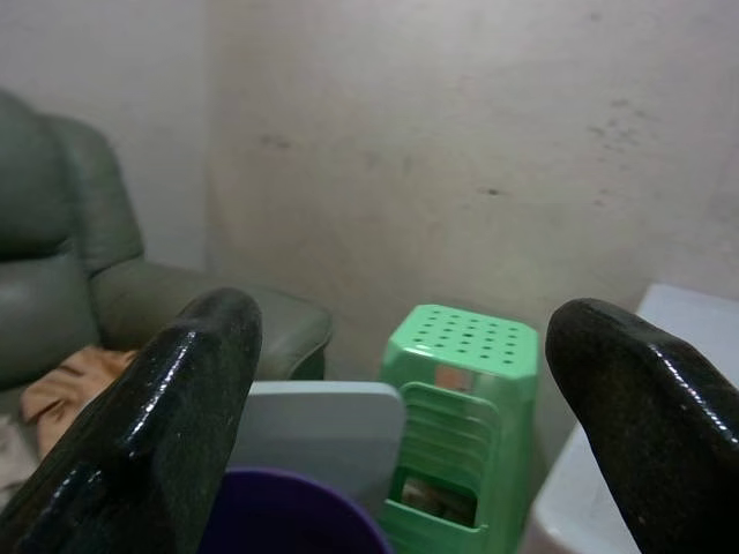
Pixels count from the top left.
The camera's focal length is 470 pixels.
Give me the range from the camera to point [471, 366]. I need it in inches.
About 30.3 inches from the camera.
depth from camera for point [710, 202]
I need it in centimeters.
It's about 83.0 centimeters away.
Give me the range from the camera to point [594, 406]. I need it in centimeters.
Around 8.5 centimeters.
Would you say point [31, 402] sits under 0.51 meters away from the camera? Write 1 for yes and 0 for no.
0
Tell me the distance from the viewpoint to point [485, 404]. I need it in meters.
Maybe 0.768 meters.
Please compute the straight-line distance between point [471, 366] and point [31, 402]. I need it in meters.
Best guess: 0.727 meters.
